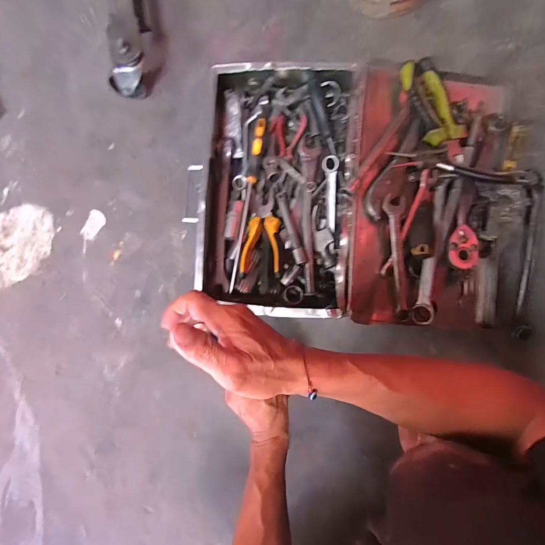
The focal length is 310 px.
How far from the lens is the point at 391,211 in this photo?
0.444 metres

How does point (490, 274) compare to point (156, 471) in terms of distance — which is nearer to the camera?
point (490, 274)

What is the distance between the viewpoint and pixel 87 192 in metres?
0.642

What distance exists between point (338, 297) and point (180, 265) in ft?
1.079

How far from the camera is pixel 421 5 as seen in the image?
0.580 meters

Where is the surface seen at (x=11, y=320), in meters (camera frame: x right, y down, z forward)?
(-0.565, 0.105, 0.663)

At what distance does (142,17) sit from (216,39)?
0.146 metres

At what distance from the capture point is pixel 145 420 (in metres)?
0.600

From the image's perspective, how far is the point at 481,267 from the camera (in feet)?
1.671

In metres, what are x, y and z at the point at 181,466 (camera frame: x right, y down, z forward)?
(-0.174, 0.371, 0.584)

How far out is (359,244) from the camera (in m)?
0.454

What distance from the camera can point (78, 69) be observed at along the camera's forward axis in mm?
659

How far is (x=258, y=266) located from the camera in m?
0.534

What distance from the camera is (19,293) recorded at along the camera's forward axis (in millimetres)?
658

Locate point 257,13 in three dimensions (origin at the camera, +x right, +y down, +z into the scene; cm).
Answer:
(-3.0, -51.7, 61.0)

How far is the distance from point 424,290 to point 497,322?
163mm

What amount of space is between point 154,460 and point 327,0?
0.947 meters

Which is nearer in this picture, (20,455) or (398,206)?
(398,206)

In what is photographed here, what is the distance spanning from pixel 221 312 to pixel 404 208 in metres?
0.319

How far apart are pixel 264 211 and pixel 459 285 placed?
0.339 meters

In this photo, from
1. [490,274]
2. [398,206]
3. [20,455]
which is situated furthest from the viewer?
[20,455]

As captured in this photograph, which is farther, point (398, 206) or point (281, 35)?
point (281, 35)

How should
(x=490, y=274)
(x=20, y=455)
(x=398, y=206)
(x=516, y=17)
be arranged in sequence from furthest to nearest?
(x=20, y=455), (x=516, y=17), (x=490, y=274), (x=398, y=206)
